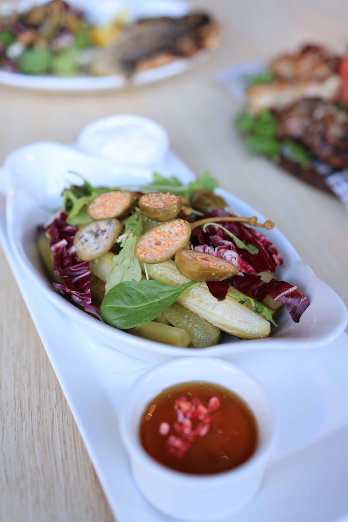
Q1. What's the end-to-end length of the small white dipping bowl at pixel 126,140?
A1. 0.06 m

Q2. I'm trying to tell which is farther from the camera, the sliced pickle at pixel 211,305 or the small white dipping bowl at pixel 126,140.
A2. the small white dipping bowl

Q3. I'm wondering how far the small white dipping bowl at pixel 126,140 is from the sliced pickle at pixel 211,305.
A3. 0.20 m

